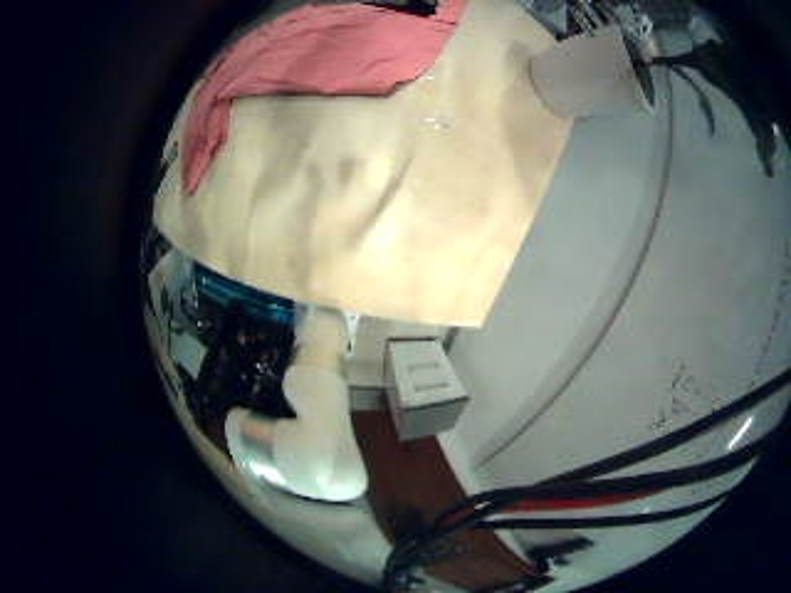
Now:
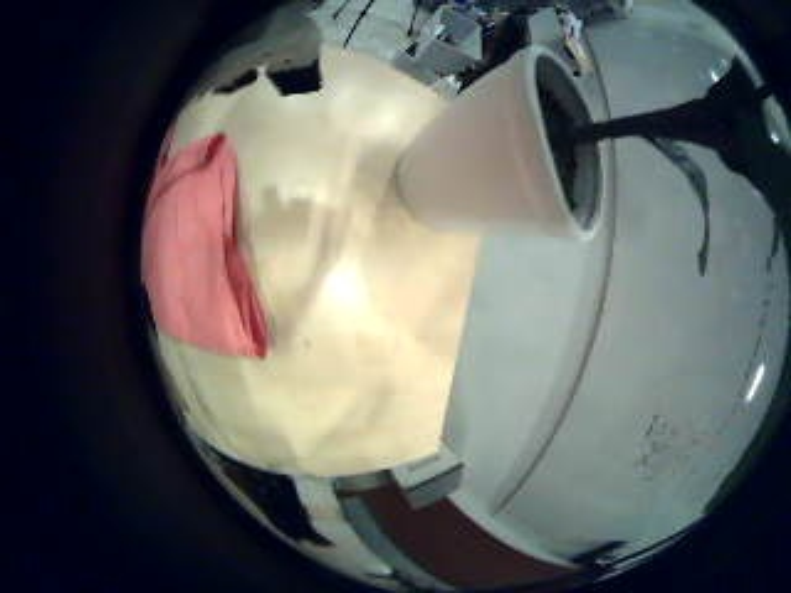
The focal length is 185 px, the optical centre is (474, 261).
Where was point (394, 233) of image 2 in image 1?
[522, 92]
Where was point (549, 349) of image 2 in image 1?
[592, 279]
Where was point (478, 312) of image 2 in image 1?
[528, 241]
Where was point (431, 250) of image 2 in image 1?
[540, 116]
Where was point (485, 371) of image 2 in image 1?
[522, 298]
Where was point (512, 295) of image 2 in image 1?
[566, 226]
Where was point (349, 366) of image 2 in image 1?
[464, 163]
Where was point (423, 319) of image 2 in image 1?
[524, 160]
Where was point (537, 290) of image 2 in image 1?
[591, 223]
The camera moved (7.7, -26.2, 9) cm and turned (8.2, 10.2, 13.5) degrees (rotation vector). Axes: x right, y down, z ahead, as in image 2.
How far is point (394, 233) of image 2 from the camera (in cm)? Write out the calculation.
In image 1: (522, 92)
Lens distortion: too large to triangulate
Depth by eye ≈ 24.4 cm
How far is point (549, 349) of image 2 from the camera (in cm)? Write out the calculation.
In image 1: (592, 279)
Lens distortion: too large to triangulate
Depth by eye ≈ 63.4 cm
